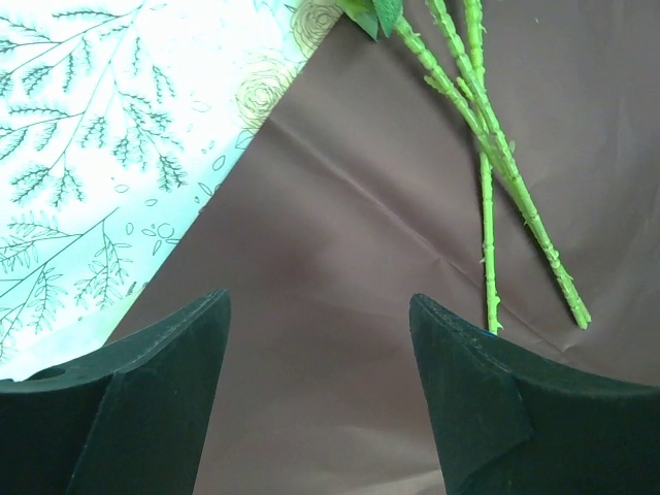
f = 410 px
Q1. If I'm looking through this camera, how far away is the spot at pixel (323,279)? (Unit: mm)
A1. approximately 223 millimetres

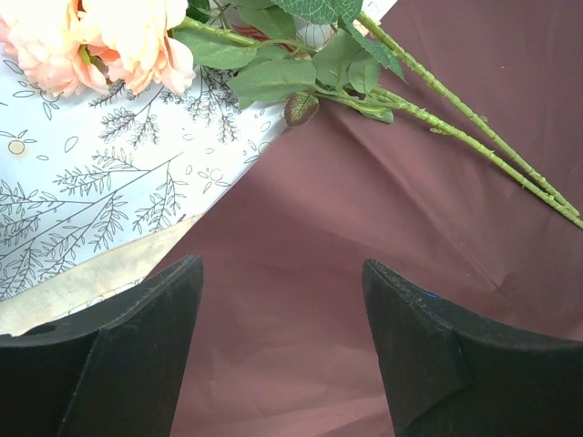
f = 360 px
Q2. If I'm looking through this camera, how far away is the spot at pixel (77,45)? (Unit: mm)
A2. approximately 162 millimetres

